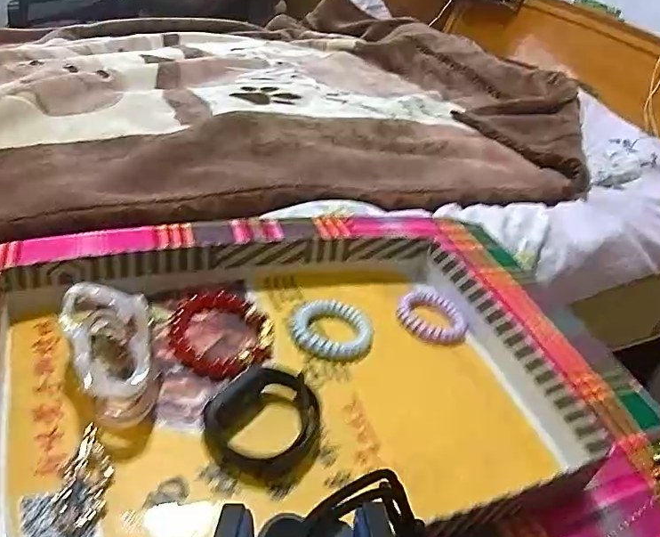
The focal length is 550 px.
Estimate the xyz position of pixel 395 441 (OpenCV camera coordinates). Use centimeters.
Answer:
(3.7, 9.5, 29.1)

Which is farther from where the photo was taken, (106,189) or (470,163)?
(470,163)

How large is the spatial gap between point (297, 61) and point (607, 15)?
1011mm

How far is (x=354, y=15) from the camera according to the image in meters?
1.836

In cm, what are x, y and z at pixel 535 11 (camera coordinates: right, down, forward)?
(73.4, -96.0, 173.0)

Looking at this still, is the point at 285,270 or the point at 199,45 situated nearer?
the point at 285,270

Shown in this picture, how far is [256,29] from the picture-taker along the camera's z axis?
1803mm

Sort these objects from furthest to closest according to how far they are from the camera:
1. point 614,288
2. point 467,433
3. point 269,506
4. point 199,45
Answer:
1. point 199,45
2. point 614,288
3. point 467,433
4. point 269,506

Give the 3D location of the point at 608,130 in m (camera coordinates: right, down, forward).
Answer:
(0.672, -0.364, 1.188)

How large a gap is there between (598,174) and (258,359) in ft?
3.283

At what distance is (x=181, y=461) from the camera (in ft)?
0.824

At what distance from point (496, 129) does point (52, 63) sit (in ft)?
3.088

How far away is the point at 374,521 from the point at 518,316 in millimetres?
361

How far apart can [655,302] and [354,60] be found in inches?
41.58

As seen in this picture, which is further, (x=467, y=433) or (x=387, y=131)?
(x=387, y=131)

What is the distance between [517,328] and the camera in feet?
1.162

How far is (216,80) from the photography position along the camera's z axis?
110.2cm

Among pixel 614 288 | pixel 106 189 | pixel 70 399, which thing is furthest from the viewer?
pixel 614 288

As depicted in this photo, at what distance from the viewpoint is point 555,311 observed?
455 millimetres

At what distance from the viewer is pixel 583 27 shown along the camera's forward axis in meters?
1.559

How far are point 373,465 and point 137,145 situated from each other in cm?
58.6

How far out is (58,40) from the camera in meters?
1.375

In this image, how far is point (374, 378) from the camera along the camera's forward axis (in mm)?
331
